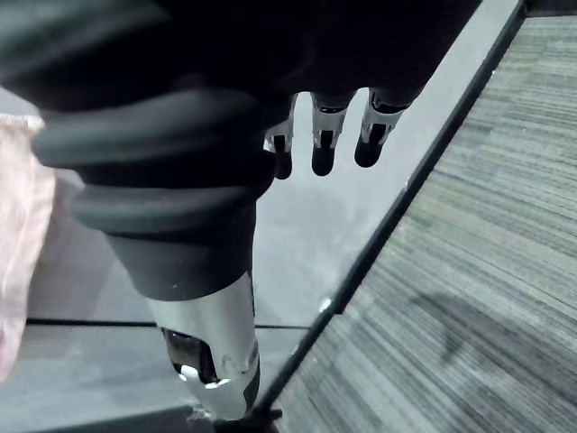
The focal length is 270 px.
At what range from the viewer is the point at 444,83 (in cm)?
60.4

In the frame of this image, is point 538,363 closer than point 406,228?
Yes

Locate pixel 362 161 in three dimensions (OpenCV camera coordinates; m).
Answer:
(0.050, -0.041, 0.169)

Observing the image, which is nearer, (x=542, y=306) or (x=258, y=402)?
(x=542, y=306)

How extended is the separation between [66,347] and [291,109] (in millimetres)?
436

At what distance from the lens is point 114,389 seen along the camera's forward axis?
0.436 metres

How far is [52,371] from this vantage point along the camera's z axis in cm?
36.1

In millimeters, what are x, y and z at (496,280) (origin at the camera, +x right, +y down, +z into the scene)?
(406, 103, 515)

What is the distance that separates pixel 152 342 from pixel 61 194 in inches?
10.69

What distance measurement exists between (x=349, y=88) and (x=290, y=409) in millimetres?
836

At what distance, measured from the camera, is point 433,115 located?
632mm

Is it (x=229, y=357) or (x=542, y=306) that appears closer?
(x=229, y=357)

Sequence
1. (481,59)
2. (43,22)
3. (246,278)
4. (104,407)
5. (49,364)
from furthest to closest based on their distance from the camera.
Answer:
(481,59) > (104,407) > (49,364) > (246,278) > (43,22)

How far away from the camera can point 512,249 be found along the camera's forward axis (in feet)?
1.681

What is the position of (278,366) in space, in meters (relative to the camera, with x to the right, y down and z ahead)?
(-0.010, 0.370, 0.720)

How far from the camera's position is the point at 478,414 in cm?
47.7

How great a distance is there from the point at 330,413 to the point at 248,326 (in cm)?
72.3

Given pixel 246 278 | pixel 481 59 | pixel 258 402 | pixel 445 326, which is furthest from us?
pixel 258 402

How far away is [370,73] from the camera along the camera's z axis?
0.059m

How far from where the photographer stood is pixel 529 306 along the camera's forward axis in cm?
47.4

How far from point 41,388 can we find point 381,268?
65.8 cm

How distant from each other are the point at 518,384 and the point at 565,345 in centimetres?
9.8

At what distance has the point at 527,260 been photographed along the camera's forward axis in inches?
19.41
